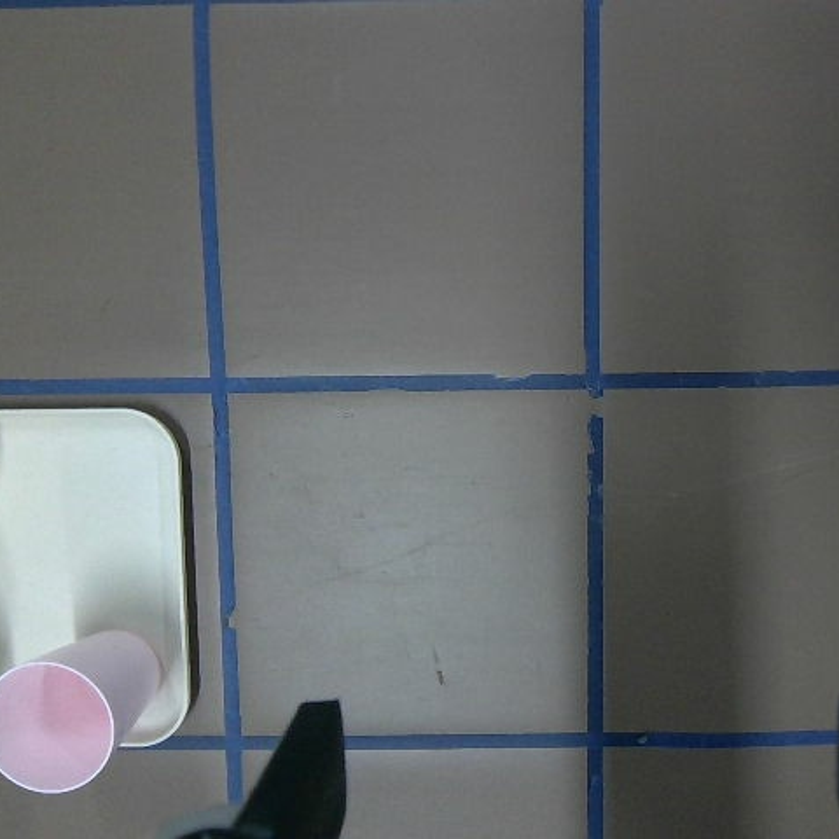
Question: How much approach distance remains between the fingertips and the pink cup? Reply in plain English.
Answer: It's 299 millimeters.

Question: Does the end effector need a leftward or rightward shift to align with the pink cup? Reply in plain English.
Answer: Confirmed: left.

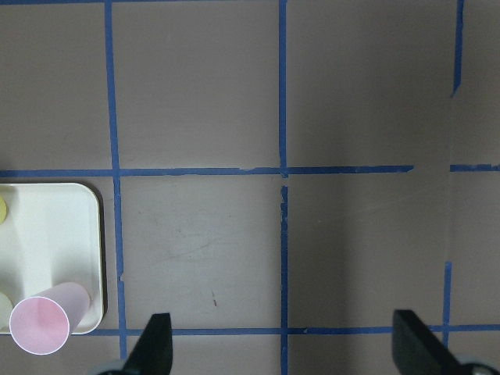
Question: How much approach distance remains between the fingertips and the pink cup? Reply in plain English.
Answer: It's 298 millimeters.

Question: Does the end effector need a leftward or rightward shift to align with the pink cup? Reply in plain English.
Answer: Confirmed: left.

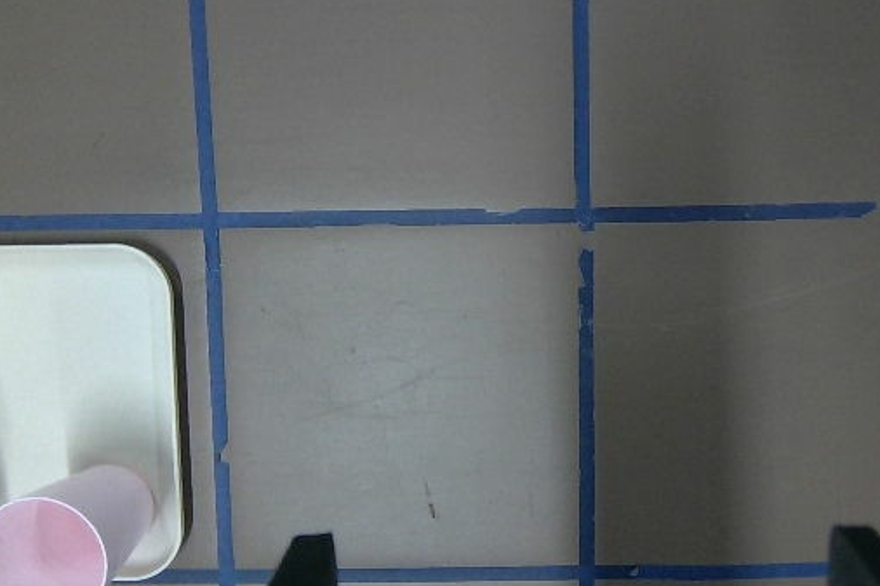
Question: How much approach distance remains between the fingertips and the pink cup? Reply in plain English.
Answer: It's 293 millimeters.

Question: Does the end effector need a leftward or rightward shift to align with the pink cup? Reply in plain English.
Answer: Confirmed: left.

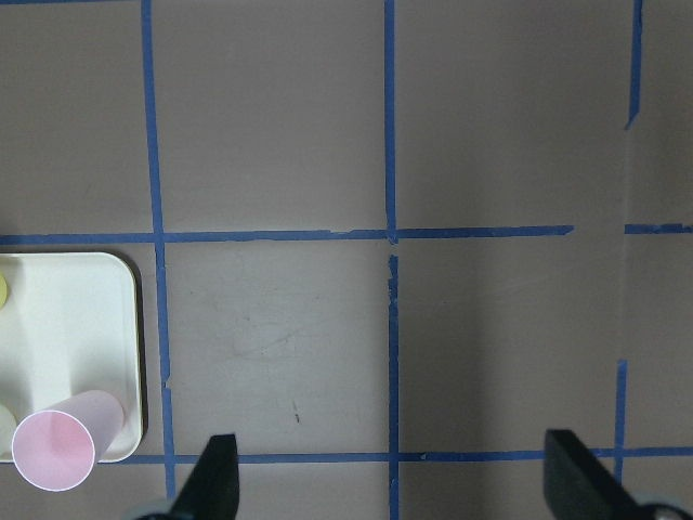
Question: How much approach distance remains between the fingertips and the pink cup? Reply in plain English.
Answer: It's 292 millimeters.

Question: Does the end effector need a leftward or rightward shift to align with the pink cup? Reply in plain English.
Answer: Confirmed: left.

